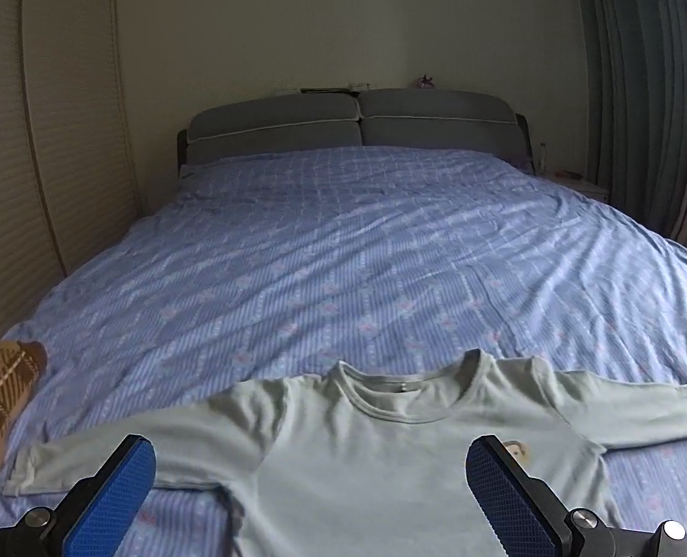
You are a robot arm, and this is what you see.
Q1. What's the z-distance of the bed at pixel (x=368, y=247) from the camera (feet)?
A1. 2.3 feet

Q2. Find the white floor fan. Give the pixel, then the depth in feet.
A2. Can't see any white floor fan

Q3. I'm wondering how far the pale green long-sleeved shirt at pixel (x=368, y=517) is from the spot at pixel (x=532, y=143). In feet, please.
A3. 8.0 feet

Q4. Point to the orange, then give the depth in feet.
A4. Orange not visible

